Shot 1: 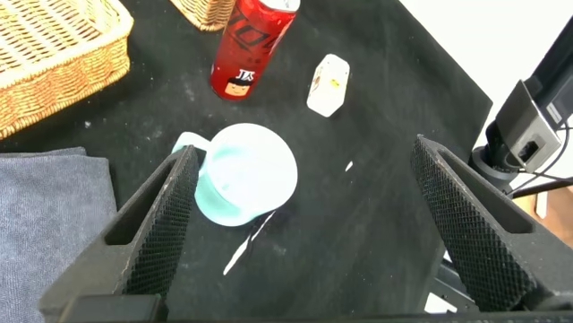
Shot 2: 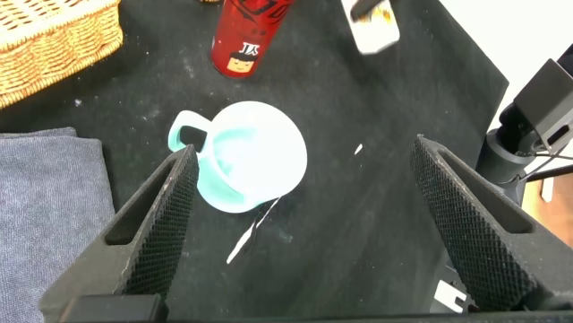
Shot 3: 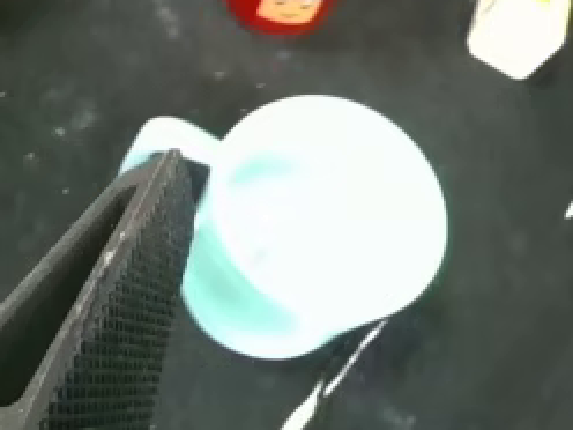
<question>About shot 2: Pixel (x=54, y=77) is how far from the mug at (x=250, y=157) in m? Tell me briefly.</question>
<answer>Around 0.196 meters.</answer>
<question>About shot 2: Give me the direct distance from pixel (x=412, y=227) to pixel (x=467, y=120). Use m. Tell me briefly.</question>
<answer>0.285 meters</answer>
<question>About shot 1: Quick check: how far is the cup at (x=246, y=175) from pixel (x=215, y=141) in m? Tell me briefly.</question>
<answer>0.037 meters</answer>
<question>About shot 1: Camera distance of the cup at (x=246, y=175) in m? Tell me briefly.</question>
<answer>Close to 0.236 meters.</answer>
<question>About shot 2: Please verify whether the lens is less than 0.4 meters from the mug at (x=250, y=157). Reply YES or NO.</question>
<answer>YES</answer>
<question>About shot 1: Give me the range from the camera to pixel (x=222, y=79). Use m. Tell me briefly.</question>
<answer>About 0.340 meters.</answer>
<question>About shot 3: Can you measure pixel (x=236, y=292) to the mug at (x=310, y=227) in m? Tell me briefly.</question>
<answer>Roughly 0.032 meters.</answer>
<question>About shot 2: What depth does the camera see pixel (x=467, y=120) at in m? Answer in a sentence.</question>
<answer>The camera is 0.541 meters from pixel (x=467, y=120).</answer>
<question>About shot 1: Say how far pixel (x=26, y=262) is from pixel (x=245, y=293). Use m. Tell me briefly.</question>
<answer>Approximately 0.179 meters.</answer>
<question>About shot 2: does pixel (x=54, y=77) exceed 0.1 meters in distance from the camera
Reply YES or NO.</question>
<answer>YES</answer>
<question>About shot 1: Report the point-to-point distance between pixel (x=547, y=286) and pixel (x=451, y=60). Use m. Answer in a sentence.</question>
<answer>They're about 0.775 meters apart.</answer>
